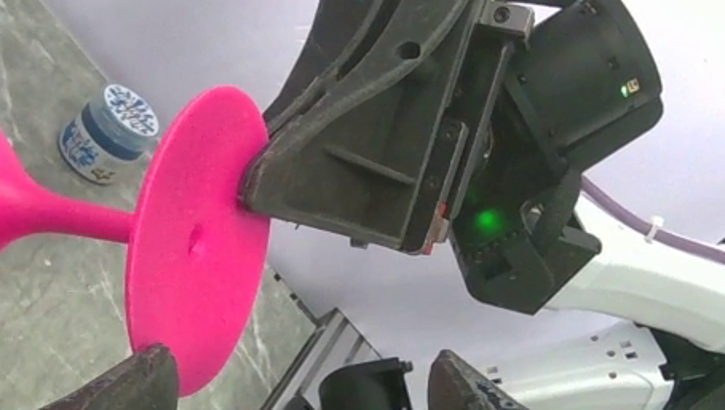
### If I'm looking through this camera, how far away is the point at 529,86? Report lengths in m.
I'd say 0.315 m.

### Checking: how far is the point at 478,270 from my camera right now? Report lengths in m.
0.358 m.

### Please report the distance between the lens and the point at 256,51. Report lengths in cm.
The point at 256,51 sits about 76.3 cm away.

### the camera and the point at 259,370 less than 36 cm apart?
No

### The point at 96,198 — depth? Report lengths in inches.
It's about 24.2 in away.

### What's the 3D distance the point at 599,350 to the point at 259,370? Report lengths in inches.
They're about 12.1 in apart.

